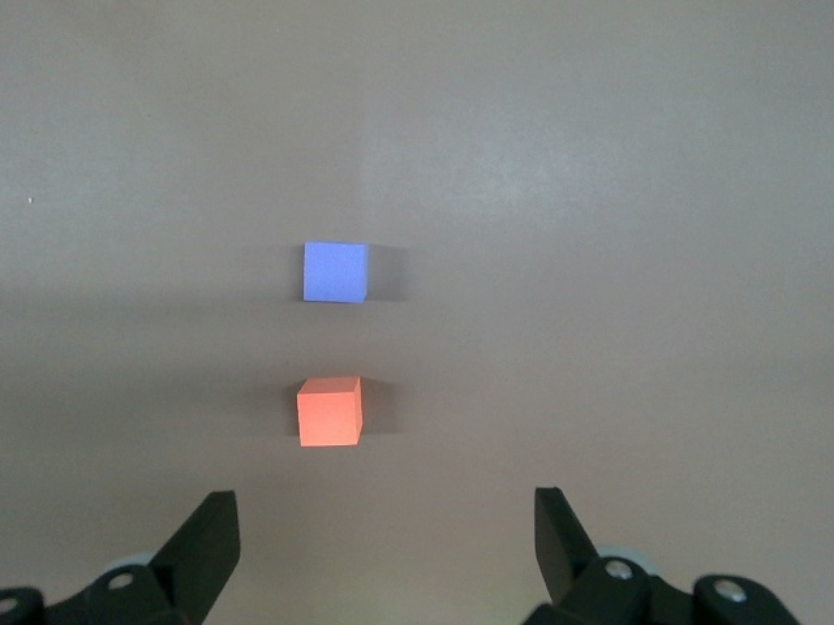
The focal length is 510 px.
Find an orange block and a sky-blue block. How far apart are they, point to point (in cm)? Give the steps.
Orange block: pixel (329, 400), depth ≈ 53.7 cm
Sky-blue block: pixel (334, 266), depth ≈ 51.2 cm
Offset in the image plane ≈ 14.1 cm
Depth offset = 53.7 − 51.2 = 2.5 cm
Straight-line distance = √(offset in the image plane² + depth offset²) = √(14.1² + 2.5²) = 14.3 cm
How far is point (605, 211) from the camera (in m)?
0.562
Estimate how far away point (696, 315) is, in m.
0.584
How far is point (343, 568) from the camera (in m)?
0.642
